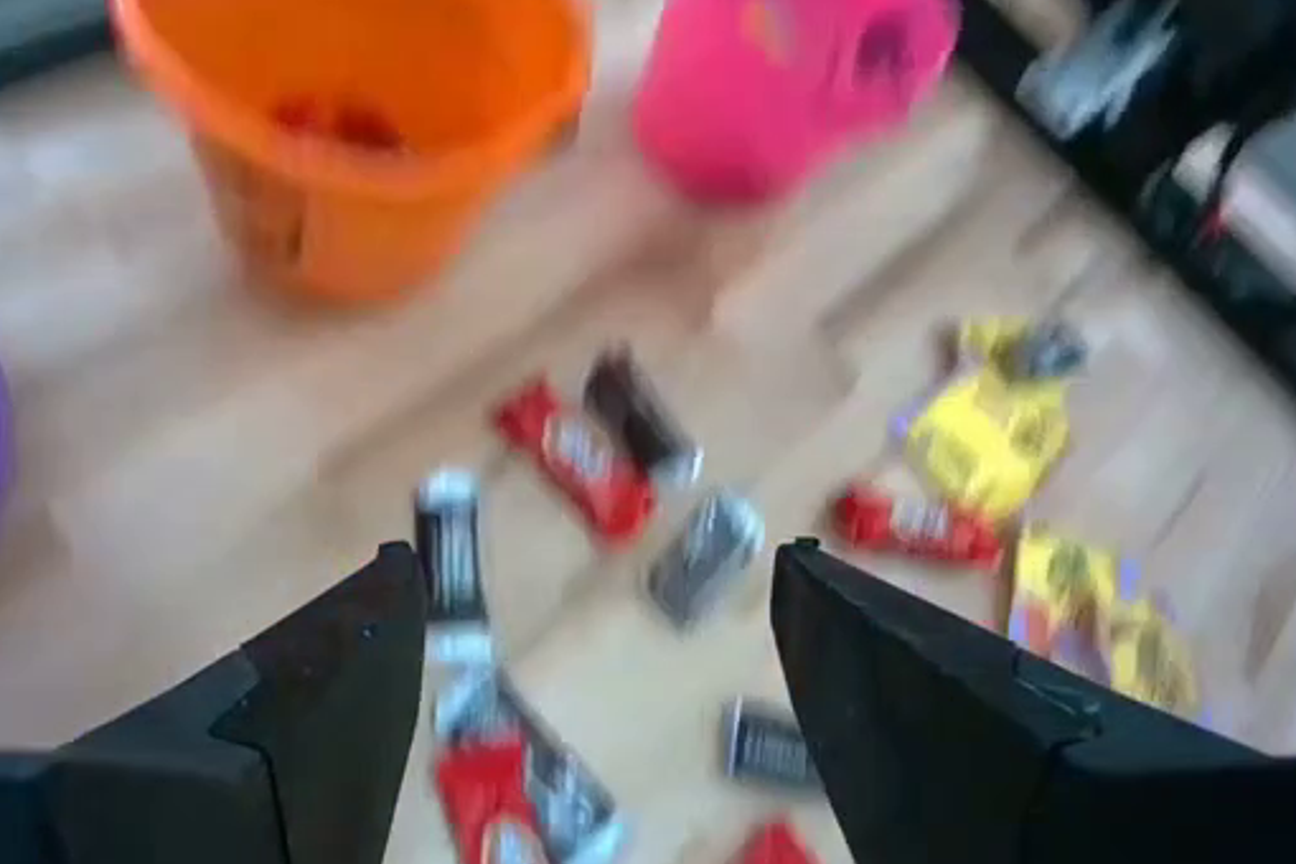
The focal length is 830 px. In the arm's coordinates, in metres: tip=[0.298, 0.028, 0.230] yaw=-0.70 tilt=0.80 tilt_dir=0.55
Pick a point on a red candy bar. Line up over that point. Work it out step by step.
Red candy bar: at (547, 428)
Going straight down, the gripper lands at: (372, 714)
Offset right in the picture ≈ 0.071 m
Offset up in the picture ≈ 0.127 m
Picture right, in the arm's axes = (cos(yaw), sin(yaw)) = (cos(-0.70), sin(-0.70)) = (0.765, -0.644)
Picture up, in the arm's axes = (-sin(yaw), cos(yaw)) = (0.644, 0.765)
Move = offset right · picture right + offset up · picture up = 0.071 · (0.765, -0.644) + 0.127 · (0.644, 0.765) = (0.136, 0.051) m
Target = tip + move = (0.298, 0.028) + (0.136, 0.051) = (0.434, 0.079) m
Distance to move = √(0.136² + 0.051²) = 0.145 m
Lined up already (within 0.02 m)? 0.145 ≥ 0.02, so no
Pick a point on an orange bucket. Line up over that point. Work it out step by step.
Orange bucket: at (372, 87)
Going straight down, the gripper lands at: (372, 714)
Offset right in the picture ≈ -0.024 m
Offset up in the picture ≈ 0.280 m
Picture right, in the arm's axes = (cos(yaw), sin(yaw)) = (cos(-0.70), sin(-0.70)) = (0.765, -0.644)
Picture up, in the arm's axes = (-sin(yaw), cos(yaw)) = (0.644, 0.765)
Move = offset right · picture right + offset up · picture up = -0.024 · (0.765, -0.644) + 0.280 · (0.644, 0.765) = (0.162, 0.230) m
Target = tip + move = (0.298, 0.028) + (0.162, 0.230) = (0.460, 0.258) m
Distance to move = √(0.162² + 0.230²) = 0.281 m
Lined up already (within 0.02 m)? 0.281 ≥ 0.02, so no
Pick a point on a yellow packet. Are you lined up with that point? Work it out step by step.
Yellow packet: at (987, 435)
Going straight down, the gripper lands at: (372, 714)
Offset right in the picture ≈ 0.325 m
Offset up in the picture ≈ 0.150 m
Picture right, in the arm's axes = (cos(yaw), sin(yaw)) = (cos(-0.70), sin(-0.70)) = (0.765, -0.644)
Picture up, in the arm's axes = (-sin(yaw), cos(yaw)) = (0.644, 0.765)
Move = offset right · picture right + offset up · picture up = 0.325 · (0.765, -0.644) + 0.150 · (0.644, 0.765) = (0.345, -0.095) m
Target = tip + move = (0.298, 0.028) + (0.345, -0.095) = (0.643, -0.067) m
Distance to move = √(0.345² + (-0.095)²) = 0.358 m
Lined up (within 0.02 m)? 0.358 ≥ 0.02, so no
